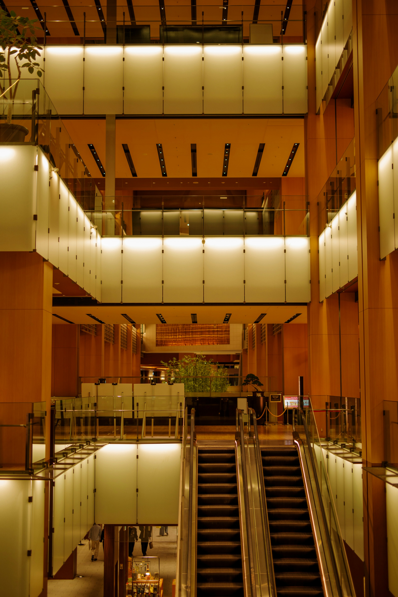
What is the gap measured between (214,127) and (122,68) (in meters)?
2.97

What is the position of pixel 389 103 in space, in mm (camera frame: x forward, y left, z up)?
(8188, -2793, 2862)

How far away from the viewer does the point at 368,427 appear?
28.7 ft

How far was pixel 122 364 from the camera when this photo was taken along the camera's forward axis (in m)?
32.5

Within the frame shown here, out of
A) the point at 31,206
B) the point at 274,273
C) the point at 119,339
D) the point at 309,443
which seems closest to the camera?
the point at 31,206

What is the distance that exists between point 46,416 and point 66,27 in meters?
12.1

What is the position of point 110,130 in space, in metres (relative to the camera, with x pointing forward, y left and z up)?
(15.12, 2.42, 4.56)

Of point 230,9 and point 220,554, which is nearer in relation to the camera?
point 220,554

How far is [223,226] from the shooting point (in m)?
14.8

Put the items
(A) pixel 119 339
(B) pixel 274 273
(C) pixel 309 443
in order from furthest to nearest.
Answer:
(A) pixel 119 339 > (B) pixel 274 273 > (C) pixel 309 443

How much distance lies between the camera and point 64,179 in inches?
414

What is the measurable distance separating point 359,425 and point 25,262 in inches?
244

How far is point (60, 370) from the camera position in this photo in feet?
69.3

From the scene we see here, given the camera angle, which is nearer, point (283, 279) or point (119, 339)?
point (283, 279)

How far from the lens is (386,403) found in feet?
26.8

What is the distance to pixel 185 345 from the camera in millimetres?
35875

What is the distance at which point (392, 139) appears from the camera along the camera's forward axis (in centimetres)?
804

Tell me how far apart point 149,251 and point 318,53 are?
691 cm

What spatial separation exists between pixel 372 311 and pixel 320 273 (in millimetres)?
5438

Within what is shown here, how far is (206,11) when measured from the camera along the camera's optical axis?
16.9 meters

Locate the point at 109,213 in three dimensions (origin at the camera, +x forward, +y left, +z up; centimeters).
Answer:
(1478, 237, 225)

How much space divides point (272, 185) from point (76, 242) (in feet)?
36.9

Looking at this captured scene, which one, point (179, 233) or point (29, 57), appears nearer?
point (29, 57)
